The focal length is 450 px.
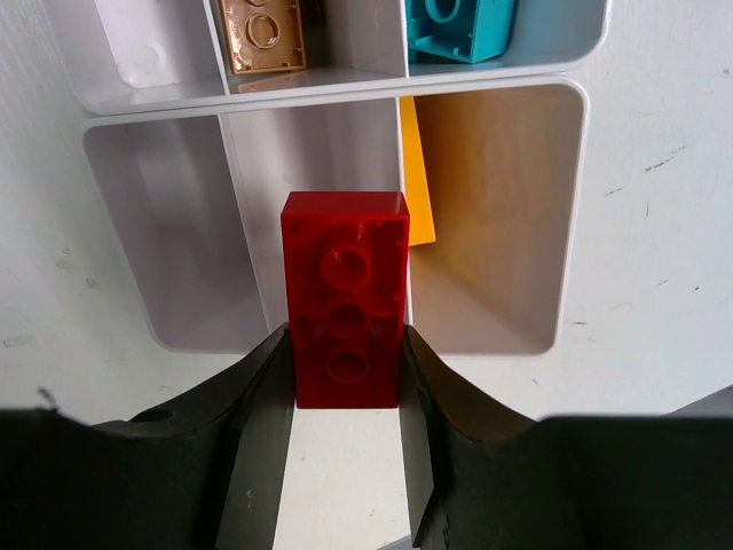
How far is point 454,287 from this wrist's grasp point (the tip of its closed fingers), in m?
0.077

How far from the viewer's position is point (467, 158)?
188 millimetres

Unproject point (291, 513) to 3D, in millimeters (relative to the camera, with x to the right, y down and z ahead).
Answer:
(-61, 188, 360)

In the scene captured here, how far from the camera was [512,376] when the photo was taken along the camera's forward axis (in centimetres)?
36.3

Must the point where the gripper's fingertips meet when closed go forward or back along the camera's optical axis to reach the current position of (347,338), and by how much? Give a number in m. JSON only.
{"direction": "back", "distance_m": 0.028}

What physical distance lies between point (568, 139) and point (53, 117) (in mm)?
216

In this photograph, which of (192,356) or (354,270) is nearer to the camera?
(354,270)

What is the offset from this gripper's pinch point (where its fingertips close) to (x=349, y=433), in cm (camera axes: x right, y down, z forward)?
(-0.7, 9.9, 19.0)

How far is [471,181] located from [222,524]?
6.30 inches

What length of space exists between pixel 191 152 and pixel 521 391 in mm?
308

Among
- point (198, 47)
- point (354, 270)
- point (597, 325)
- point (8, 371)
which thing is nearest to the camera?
point (354, 270)

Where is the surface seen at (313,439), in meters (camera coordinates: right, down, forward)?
(-0.040, 0.117, 0.332)

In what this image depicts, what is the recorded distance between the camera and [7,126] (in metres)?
0.198

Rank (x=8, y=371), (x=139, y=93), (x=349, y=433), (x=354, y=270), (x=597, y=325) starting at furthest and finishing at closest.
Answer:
(x=597, y=325) > (x=349, y=433) > (x=8, y=371) > (x=139, y=93) > (x=354, y=270)

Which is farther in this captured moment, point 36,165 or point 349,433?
point 349,433

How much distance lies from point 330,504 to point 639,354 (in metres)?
0.300

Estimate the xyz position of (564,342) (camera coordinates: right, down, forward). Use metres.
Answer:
(0.160, 0.049, 0.362)

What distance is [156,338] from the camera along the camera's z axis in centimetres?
18.5

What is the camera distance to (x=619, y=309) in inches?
14.33

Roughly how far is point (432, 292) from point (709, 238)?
0.956 ft

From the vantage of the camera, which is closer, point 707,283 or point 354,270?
point 354,270

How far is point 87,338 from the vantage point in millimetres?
250

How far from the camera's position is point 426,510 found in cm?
7.3

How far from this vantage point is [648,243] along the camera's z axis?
1.117ft

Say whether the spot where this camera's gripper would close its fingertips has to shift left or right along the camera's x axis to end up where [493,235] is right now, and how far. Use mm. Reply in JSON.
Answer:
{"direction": "right", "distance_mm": 58}

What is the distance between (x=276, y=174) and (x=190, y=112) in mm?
97

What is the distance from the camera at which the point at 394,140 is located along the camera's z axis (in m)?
0.137
